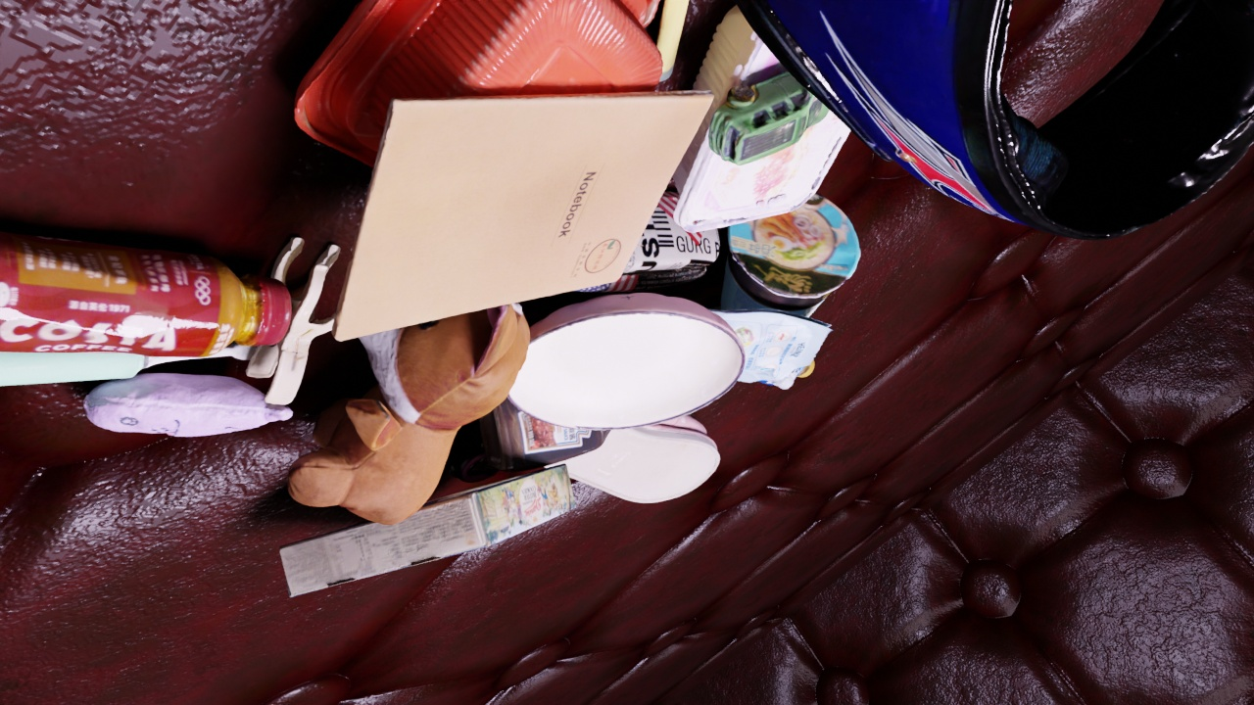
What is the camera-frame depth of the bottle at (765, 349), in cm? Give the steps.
Edges: (715, 312), (827, 332)
Real size parallel to the image plane ≈ 12.0 cm
Apparent size = √((827 - 715)² + (332 - 312)²) = 114 px
Focal length ≈ 900 px
Distance from the camera = focal length · real size / apparent size = 900 · 12.0 / 114 = 94.7 cm
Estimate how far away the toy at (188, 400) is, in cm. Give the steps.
Edges: (84, 408), (290, 408)
Real size parallel to the image plane ≈ 12.7 cm
Apparent size = 290 - 84 = 206 px
Distance from the camera = focal length · real size / apparent size = 900 · 12.7 / 206 = 55.5 cm
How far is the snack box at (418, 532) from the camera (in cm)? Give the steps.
Edges: (284, 575), (571, 491)
Real size parallel to the image plane ≈ 25.0 cm
Apparent size = √((571 - 284)² + (575 - 491)²) = 299 px
Distance from the camera = focal length · real size / apparent size = 900 · 25.0 / 299 = 75.3 cm
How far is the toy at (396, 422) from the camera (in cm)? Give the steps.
Edges: (509, 305), (379, 523)
Real size parallel to the image plane ≈ 17.7 cm
Apparent size = √((509 - 379)² + (523 - 305)²) = 254 px
Distance from the camera = focal length · real size / apparent size = 900 · 17.7 / 254 = 62.7 cm
